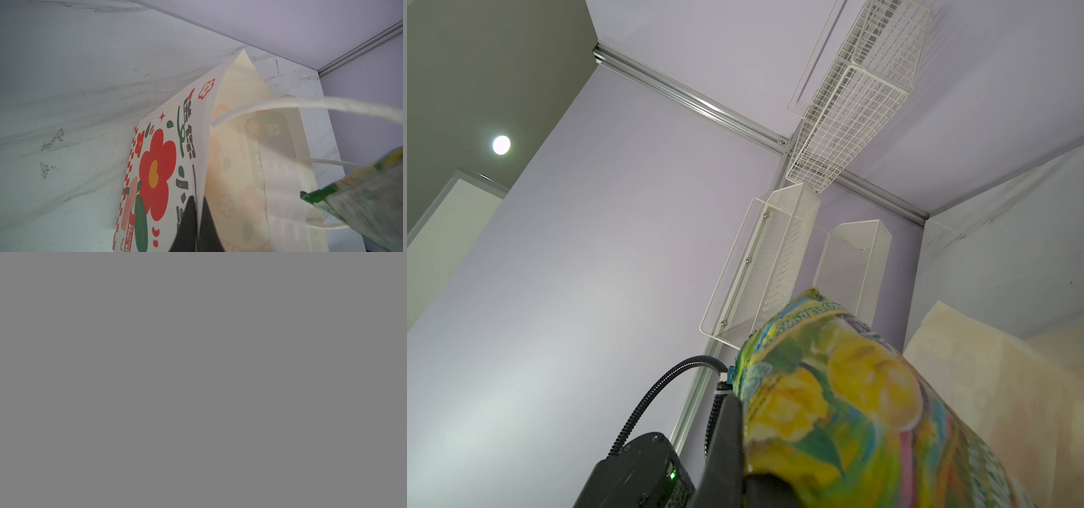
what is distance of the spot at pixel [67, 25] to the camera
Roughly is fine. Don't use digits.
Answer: thirty-five centimetres
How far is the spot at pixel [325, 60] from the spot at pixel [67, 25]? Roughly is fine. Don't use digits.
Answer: ninety-eight centimetres
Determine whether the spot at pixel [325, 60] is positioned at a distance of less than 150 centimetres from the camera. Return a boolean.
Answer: true
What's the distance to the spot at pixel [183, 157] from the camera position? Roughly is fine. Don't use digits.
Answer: twelve centimetres
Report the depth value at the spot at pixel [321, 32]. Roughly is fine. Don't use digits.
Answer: fifty-four centimetres
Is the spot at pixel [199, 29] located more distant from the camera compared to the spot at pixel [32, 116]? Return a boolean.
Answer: true
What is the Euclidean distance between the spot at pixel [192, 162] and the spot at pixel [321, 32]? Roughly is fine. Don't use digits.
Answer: seventy-four centimetres
